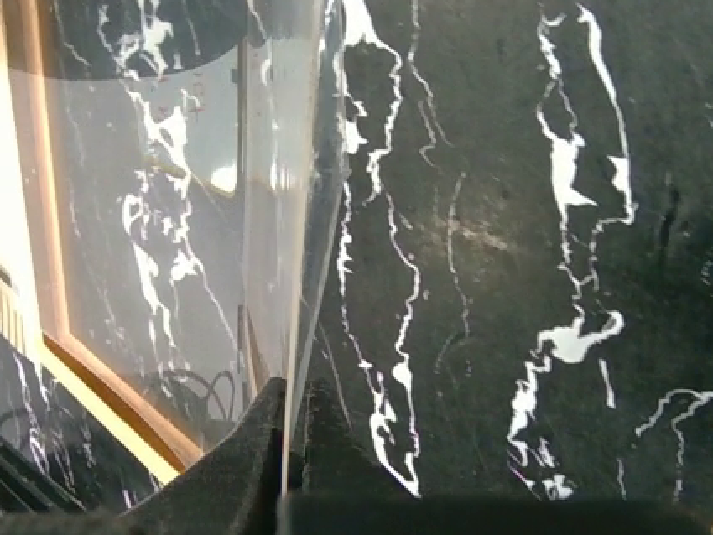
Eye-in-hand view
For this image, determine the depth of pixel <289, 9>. 206 millimetres.
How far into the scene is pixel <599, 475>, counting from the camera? 172 millimetres.
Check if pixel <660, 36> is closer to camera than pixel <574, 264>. Yes.
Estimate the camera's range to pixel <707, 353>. 147 millimetres.
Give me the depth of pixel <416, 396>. 209 millimetres.
